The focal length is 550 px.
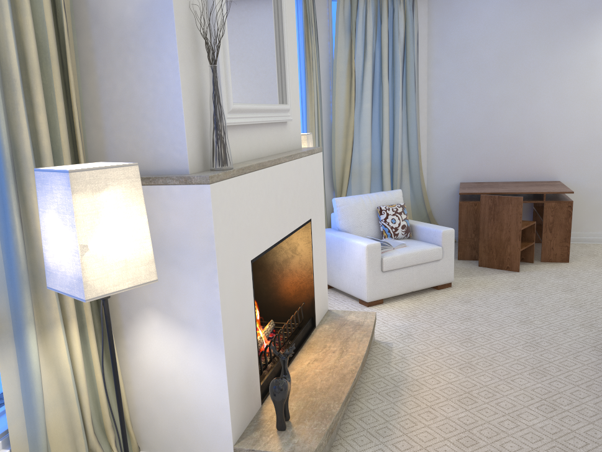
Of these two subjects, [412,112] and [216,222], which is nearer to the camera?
[216,222]

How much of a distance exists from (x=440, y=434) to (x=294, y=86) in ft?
6.04

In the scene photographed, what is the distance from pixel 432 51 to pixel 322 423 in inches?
167

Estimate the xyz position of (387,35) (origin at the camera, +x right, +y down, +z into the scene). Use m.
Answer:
(0.76, -1.69, 4.97)

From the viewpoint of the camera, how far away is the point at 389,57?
200 inches

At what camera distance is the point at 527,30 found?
5.09 m

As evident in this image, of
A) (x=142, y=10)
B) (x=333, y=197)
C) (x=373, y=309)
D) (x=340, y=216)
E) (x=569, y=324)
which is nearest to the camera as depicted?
(x=142, y=10)

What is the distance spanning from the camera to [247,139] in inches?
90.9

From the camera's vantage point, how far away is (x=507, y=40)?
514cm

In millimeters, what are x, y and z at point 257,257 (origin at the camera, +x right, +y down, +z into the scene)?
(-170, 124, 2148)

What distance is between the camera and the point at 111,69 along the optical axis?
72.0 inches

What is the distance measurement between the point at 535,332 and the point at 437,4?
3365mm

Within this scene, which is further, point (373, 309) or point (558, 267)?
point (558, 267)

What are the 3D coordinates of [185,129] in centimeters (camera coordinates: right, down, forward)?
(-37, -31, 180)

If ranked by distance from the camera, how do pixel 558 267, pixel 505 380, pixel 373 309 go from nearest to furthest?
1. pixel 505 380
2. pixel 373 309
3. pixel 558 267

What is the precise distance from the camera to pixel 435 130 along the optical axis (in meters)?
5.47

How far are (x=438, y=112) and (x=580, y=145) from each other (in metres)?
1.33

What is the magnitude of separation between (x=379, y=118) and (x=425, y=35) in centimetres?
96

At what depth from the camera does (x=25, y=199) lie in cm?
155

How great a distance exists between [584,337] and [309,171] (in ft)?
6.06

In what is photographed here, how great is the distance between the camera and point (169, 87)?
1784 millimetres

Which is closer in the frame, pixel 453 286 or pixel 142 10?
pixel 142 10

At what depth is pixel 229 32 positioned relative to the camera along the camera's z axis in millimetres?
2108
